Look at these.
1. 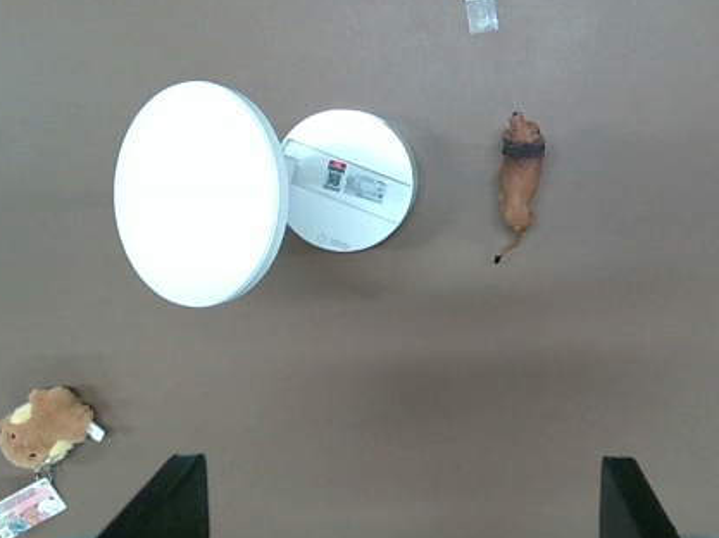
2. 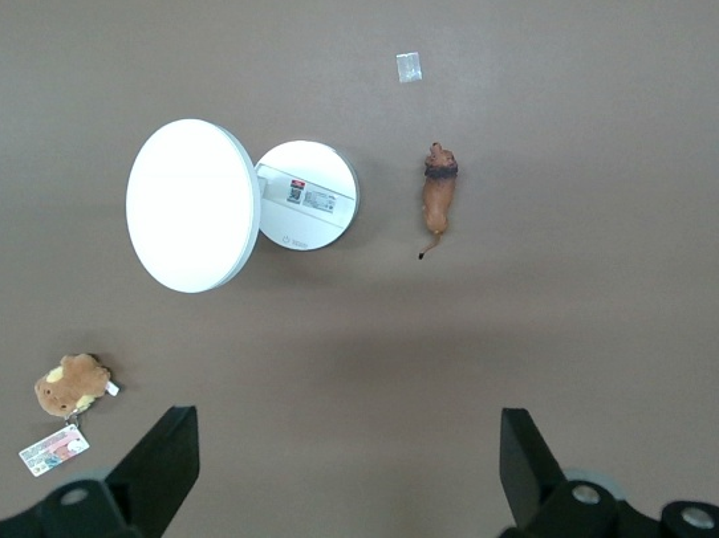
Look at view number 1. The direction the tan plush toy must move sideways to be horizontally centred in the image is right.
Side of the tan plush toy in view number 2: left.
